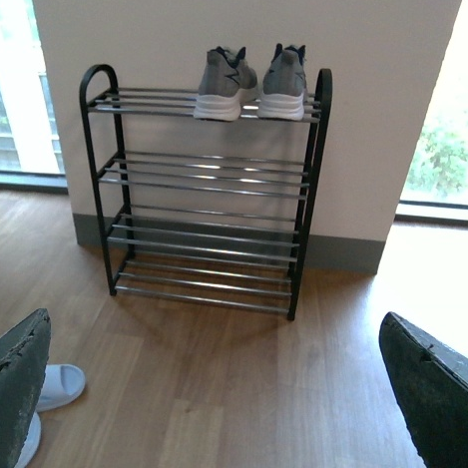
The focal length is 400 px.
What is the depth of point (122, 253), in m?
1.25
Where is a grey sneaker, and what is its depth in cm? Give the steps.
Pixel: (230, 83)
Edges: (224, 119), (230, 51)
Size in pixels = √((230 - 224)² + (119 - 51)²) = 68 px
Real size ≈ 12.2 cm
Distance from the camera = focal length × real size / size in pixels = 400 × 12.2 / 68 = 71.8 cm
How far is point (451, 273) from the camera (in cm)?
113.7
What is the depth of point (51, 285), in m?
1.13
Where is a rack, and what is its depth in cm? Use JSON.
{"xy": [234, 272], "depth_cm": 116.5}
